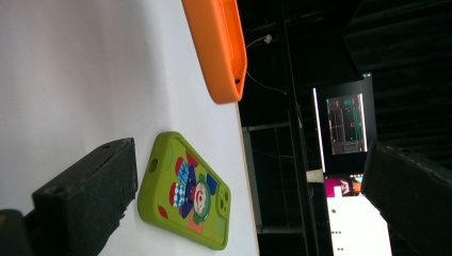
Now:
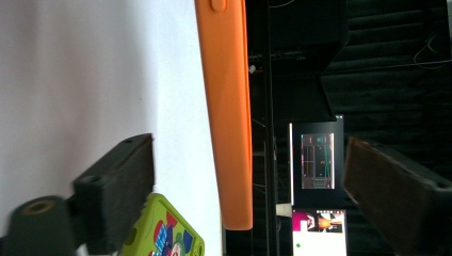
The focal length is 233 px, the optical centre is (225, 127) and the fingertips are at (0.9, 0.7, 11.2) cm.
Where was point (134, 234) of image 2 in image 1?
[155, 163]
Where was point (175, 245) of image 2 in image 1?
[199, 184]
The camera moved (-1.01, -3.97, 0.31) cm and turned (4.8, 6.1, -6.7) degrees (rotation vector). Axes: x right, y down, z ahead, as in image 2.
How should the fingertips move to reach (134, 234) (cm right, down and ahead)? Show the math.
In image 1: (155, 163)
Lens distortion: small
Corrected for the turn = (155, 163) rotated by (-4.8, -6.1, 6.7) degrees = (120, 175)
Parallax in y = 175 - 234 = -59 px
Pixels from centre = 175 - 127 = 48 px
Depth = (focal length * move down - pixels from centre * move ahead) / parallax = (233 * (-3.97) - 48 * 0.31) / (-59) = (-925.01 - 14.88) / (-59) = -939.89 / (-59) = 15.9 cm
Right of the camera = (x - centre x) * depth / focal length = (134 - 225) * 15.9 / 233 = -6.2 cm
Down from the camera = (y - centre y) * depth / focal length = (234 - 127) * 15.9 / 233 = 7.3 cm
From the fingertips = (right, down, depth) - fingertips = (-6.2, 7.3, 15.9) - (0.9, 0.7, 11.2) = (-7.1, 6.6, 4.7) cm
Between the fingers? no
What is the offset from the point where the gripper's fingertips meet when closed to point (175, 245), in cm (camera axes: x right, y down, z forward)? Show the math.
In image 1: (199, 184)
Lens distortion: small
Corrected for the turn = (199, 184) rotated by (-4.8, -6.1, 6.7) degrees = (165, 201)
Parallax in y = 201 - 245 = -44 px
Pixels from centre = 201 - 127 = 74 px
Depth = (focal length * move down - pixels from centre * move ahead) / parallax = (233 * (-3.97) - 74 * 0.31) / (-44) = (-925.01 - 22.94) / (-44) = -947.95 / (-44) = 21.5 cm
Right of the camera = (x - centre x) * depth / focal length = (175 - 225) * 21.5 / 233 = -4.6 cm
Down from the camera = (y - centre y) * depth / focal length = (245 - 127) * 21.5 / 233 = 10.9 cm
From the fingertips = (right, down, depth) - fingertips = (-4.6, 10.9, 21.5) - (0.9, 0.7, 11.2) = (-5.5, 10.2, 10.3) cm
Between the fingers? no
